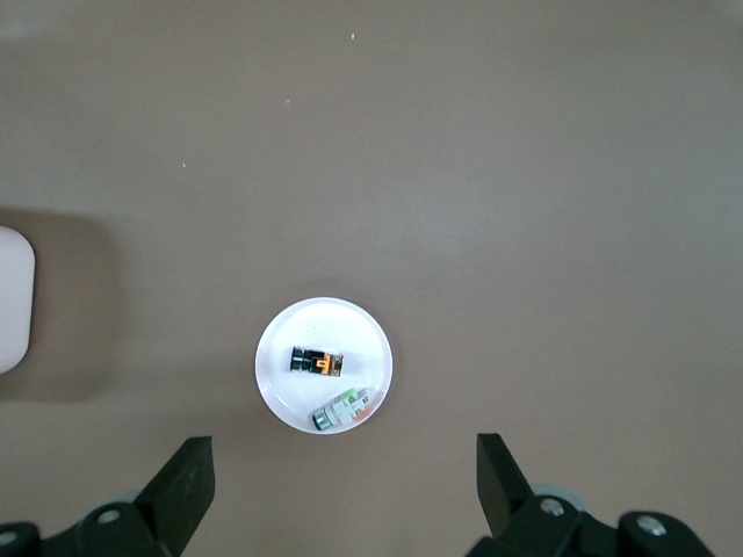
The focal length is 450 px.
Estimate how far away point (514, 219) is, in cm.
62.4
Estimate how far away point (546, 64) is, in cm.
62.4
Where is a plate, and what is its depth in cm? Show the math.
Pixel: (281, 344)
Edge pixels: (254, 366), (392, 366)
Size in pixels = 392 - 254 = 138 px
Physical size ~ 18.6 cm
Depth = focal length * physical size / size in pixels = 450 * 18.6 / 138 = 60.7 cm
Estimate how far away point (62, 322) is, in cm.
61.0
